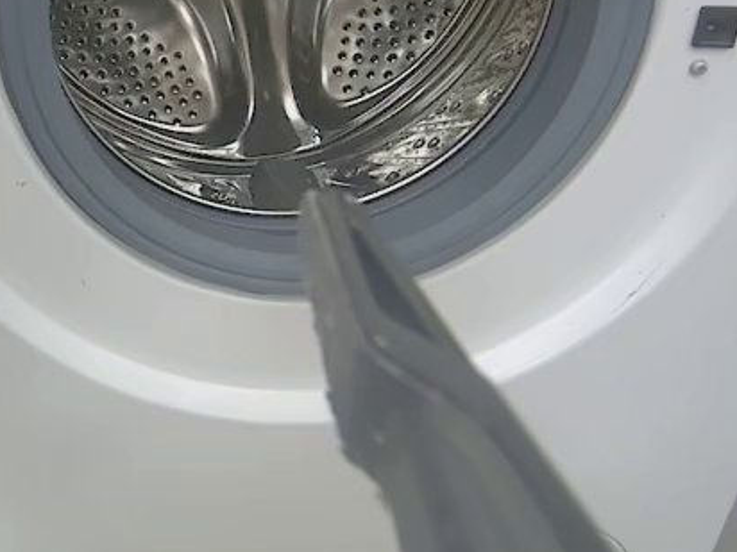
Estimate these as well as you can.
Looking at this photo, would you say the point at [287, 115] is nearer to the camera than the point at [680, 334]? True or false?
False.
Depth to the point at [664, 72], please. In inches, please. Reply in plain English.
From where the picture was taken, the point at [664, 72] is about 20.3 inches away.
Distance of the point at [619, 243] from the lens? In inches, please. Reply in plain English.
Looking through the camera, the point at [619, 243] is about 22.3 inches away.
How far back from the lens is the point at [582, 99]? In inches, please. Reply in plain English.
The z-distance from the camera to the point at [582, 99] is 20.3 inches.
What distance is the point at [566, 245] from the camera at? In inches, please. Reply in plain English.
Seen from the camera, the point at [566, 245] lies at a depth of 22.2 inches.
